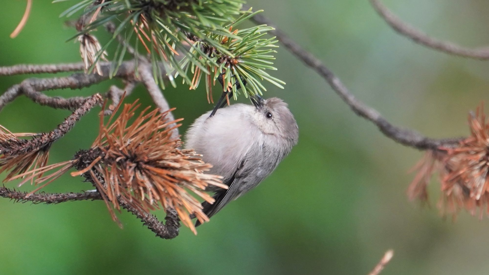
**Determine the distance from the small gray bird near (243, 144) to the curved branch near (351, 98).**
6.5 centimetres

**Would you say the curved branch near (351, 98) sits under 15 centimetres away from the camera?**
no

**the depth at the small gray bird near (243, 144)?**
29.6 centimetres

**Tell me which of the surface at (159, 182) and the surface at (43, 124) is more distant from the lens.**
the surface at (43, 124)

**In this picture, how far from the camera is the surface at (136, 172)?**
17.9 centimetres

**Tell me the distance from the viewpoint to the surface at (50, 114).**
33.3 centimetres

